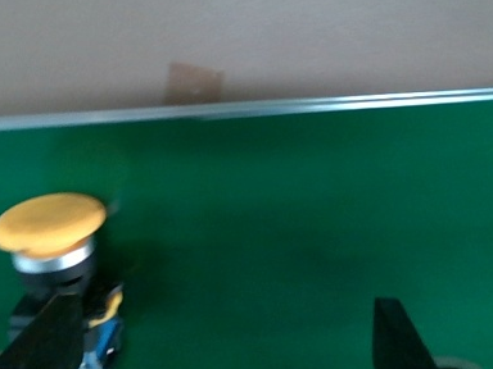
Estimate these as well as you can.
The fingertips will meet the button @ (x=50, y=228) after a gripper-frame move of 0.068m left, 0.021m up and 0.022m forward.
